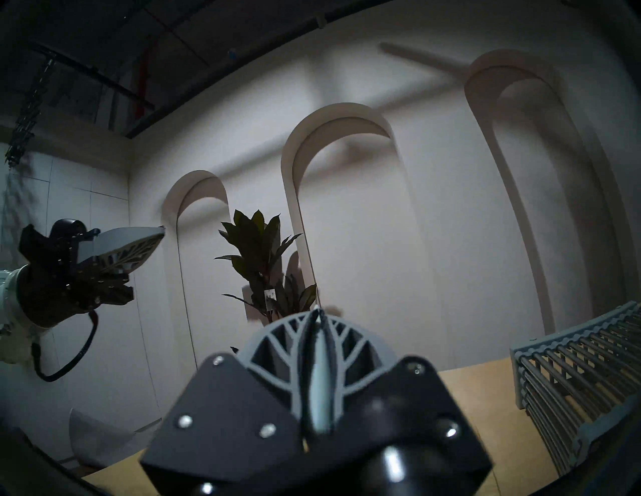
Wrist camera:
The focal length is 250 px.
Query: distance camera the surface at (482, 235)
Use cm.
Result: 126.9 cm or so.
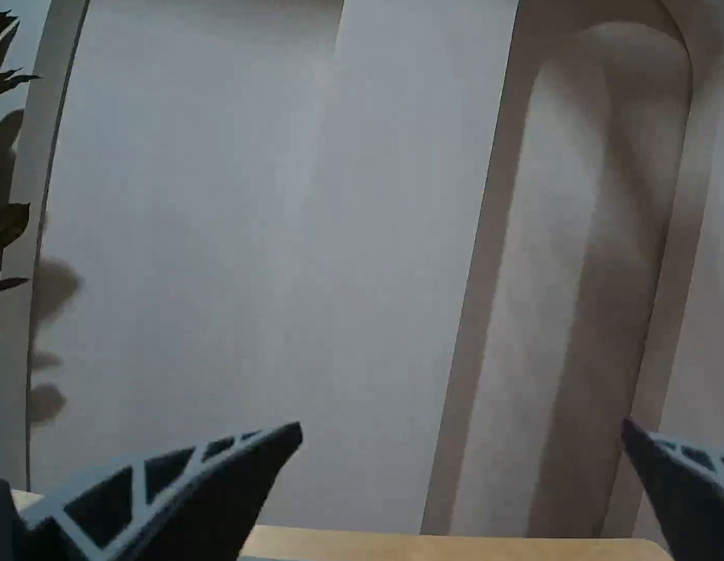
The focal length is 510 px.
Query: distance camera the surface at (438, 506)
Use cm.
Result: 174.8 cm or so.
